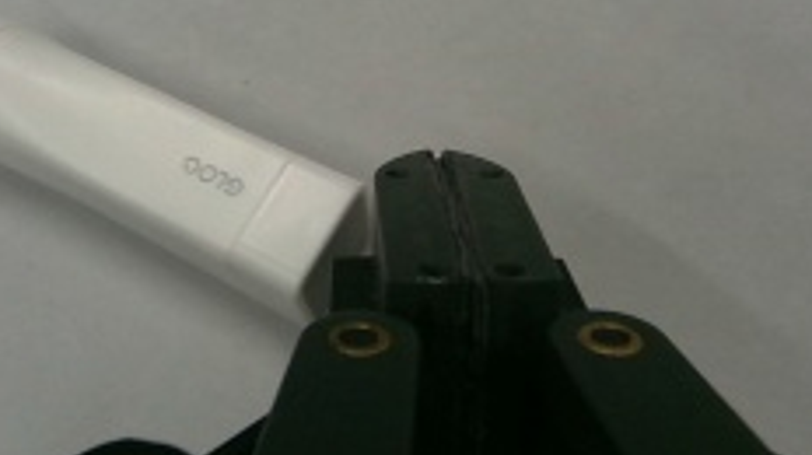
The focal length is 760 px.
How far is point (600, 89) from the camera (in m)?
0.134
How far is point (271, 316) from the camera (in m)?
0.121
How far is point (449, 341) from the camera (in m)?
0.076
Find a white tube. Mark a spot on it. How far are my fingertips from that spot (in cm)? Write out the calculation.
Where the fingertips would meet: pixel (429, 208), depth ≈ 11.2 cm
White tube: pixel (253, 211), depth ≈ 10.7 cm
Ahead = object depth − fingertip depth = 10.7 − 11.2 = -0.5 cm
Right of the fingertips ≈ -2.5 cm
Down from the fingertips ≈ 0.0 cm
Straight-line distance = √(ahead² + right² + down²) = √((-0.5)² + (-2.5)² + 0.0²) = 2.5 cm
